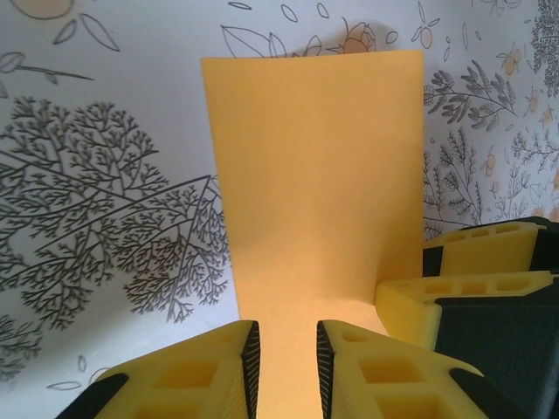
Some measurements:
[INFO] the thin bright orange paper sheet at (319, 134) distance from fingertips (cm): 7.2
